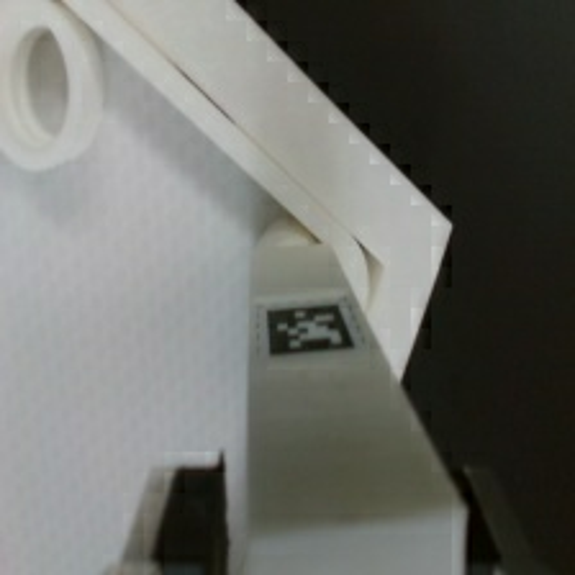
The segment joining the point at 435,257 and the leg at 322,424 has a length of 4.1 in.
The z-distance from the camera to the leg at 322,424 is 2.9 in.
The camera sees the point at 376,283 at a depth of 6.4 in.
From the look of it, the point at 450,121 is 7.2 in from the camera.
Straight-line distance, the point at 376,283 to the point at 44,44: 5.5 in.
